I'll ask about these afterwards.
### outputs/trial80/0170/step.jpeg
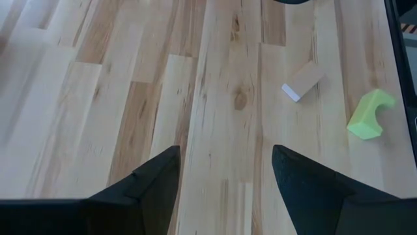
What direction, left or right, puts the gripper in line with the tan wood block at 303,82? Right, as far as I can tell.
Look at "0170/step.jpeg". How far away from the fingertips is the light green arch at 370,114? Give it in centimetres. Around 26.1 cm, I'd say.
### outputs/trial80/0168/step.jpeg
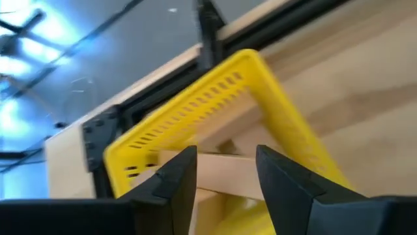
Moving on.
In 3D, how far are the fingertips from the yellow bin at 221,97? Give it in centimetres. The yellow bin at 221,97 is 7.8 cm away.
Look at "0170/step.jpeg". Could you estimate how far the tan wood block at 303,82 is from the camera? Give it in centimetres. The depth is 29.9 cm.
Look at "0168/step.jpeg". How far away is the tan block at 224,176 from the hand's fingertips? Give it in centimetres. About 5.1 cm straight-line.
